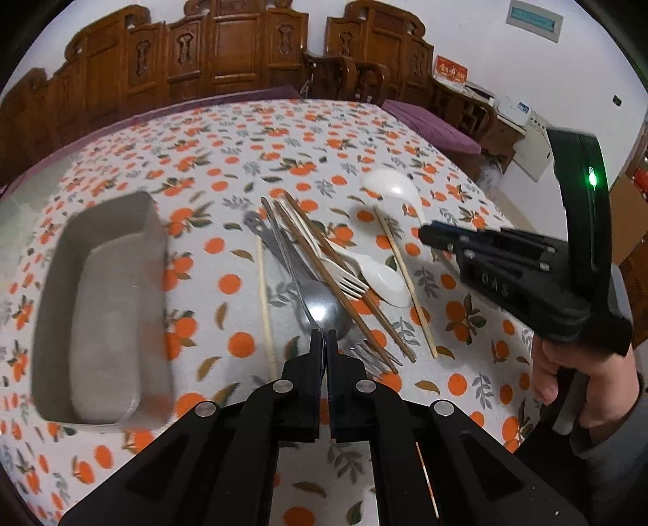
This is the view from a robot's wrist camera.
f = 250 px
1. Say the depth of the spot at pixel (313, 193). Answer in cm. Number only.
29.7
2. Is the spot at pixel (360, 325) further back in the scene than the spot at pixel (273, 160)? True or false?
false
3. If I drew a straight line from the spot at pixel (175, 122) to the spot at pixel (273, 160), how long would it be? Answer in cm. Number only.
32.8
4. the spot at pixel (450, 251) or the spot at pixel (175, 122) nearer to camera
spot at pixel (450, 251)
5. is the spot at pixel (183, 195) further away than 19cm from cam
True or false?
true
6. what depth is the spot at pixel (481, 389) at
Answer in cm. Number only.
17.9
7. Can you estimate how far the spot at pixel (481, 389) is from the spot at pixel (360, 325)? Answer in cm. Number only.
13.5
